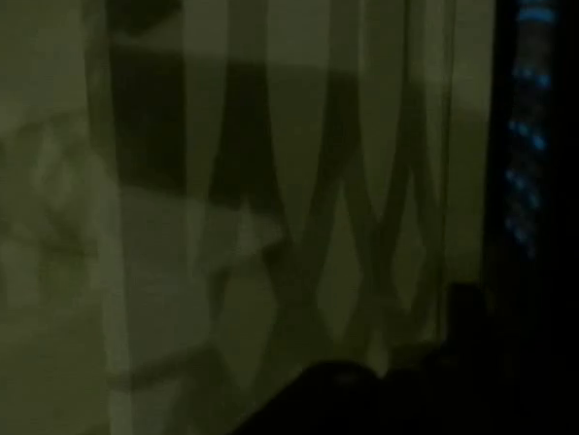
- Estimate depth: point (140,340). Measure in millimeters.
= 249
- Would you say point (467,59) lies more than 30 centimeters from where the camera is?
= Yes
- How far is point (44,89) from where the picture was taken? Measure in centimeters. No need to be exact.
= 57
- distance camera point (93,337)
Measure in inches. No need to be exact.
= 25
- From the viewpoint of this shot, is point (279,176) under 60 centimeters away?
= Yes
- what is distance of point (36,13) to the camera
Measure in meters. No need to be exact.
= 0.55
